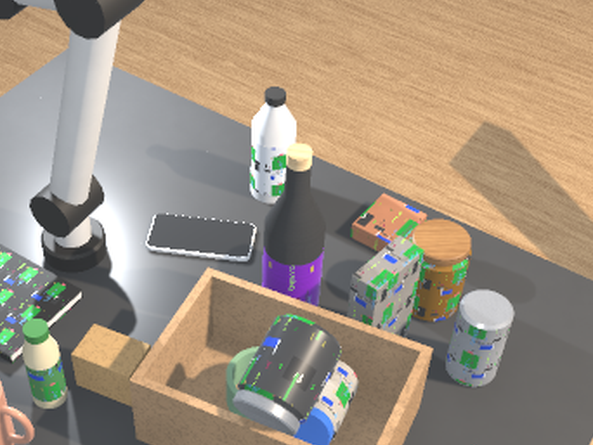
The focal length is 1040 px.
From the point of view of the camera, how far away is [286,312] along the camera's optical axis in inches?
50.52

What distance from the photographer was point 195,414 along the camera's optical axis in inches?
45.82

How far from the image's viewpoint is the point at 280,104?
57.84 inches

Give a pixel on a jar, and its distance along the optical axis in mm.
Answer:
(441, 269), 1344 mm

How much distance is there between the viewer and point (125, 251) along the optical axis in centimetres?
148.8

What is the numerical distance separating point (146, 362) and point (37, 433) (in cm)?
18.7

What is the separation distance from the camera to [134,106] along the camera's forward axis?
5.673 feet

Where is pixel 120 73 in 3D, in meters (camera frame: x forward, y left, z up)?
(1.792, 0.303, 0.256)

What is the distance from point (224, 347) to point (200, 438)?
194 millimetres

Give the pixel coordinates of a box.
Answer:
(385, 222)

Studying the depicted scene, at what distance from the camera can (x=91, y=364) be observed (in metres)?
1.265

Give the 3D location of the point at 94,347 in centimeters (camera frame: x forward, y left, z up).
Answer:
(127.8, 25.3, -15.6)

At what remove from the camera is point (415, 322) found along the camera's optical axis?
1.417 meters

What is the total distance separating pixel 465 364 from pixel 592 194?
1.680 meters

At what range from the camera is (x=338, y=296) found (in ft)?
4.739
